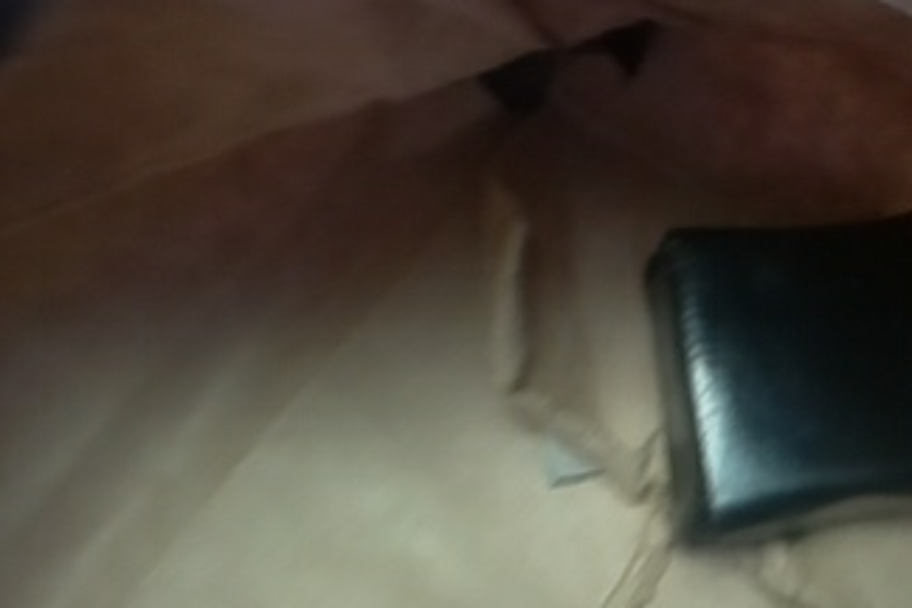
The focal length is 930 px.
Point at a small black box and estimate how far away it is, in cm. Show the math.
Location: (806, 389)
Edges: (789, 229), (821, 519)
Size in pixels = √((821 - 789)² + (519 - 229)²) = 292 px
True size ≈ 4.4 cm
Distance from the camera = focal length · true size / size in pixels = 930 · 4.4 / 292 = 14.0 cm
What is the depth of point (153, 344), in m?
0.155
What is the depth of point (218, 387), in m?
0.158
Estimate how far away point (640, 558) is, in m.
0.153
